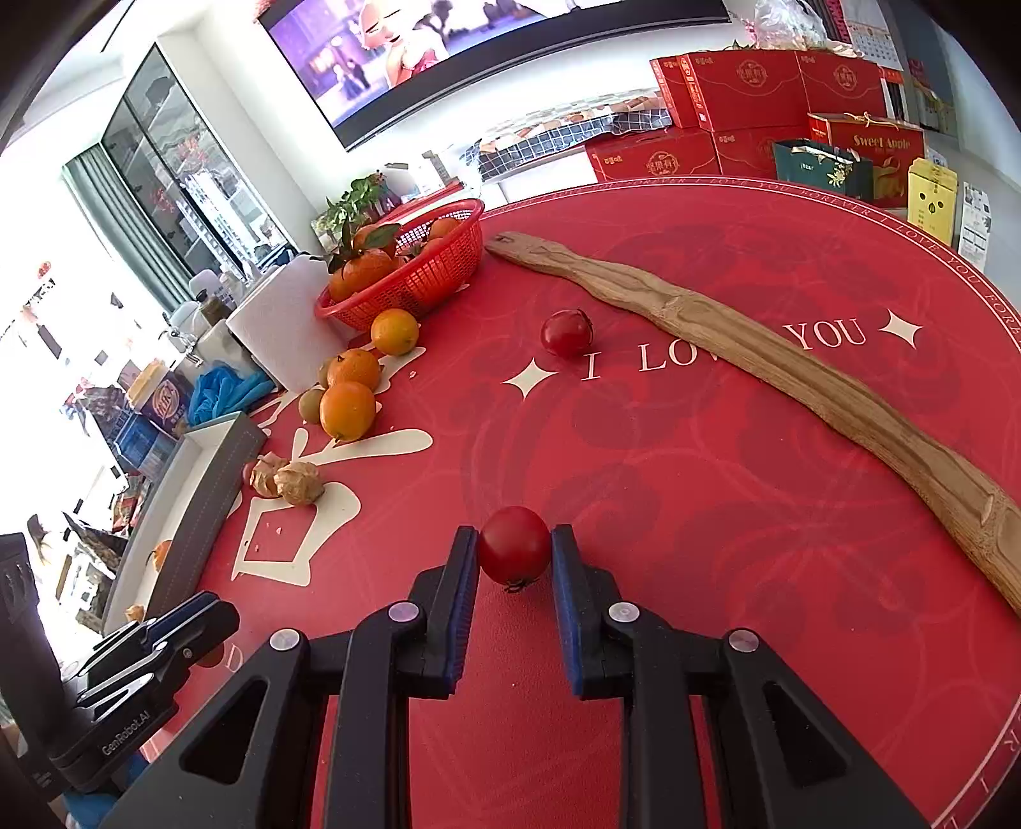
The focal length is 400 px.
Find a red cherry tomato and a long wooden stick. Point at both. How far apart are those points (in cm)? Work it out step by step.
Red cherry tomato: pixel (514, 544), depth ≈ 10.8 cm
Long wooden stick: pixel (766, 370), depth ≈ 13.0 cm
Difference in the image plane ≈ 11.3 cm
Depth difference = 13.0 − 10.8 = 2.2 cm
Straight-line distance = √(difference in the image plane² + depth difference²) = √(11.3² + 2.2²) = 11.5 cm
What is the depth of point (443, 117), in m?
1.36
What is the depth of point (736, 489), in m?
0.12
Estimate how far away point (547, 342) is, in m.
0.19
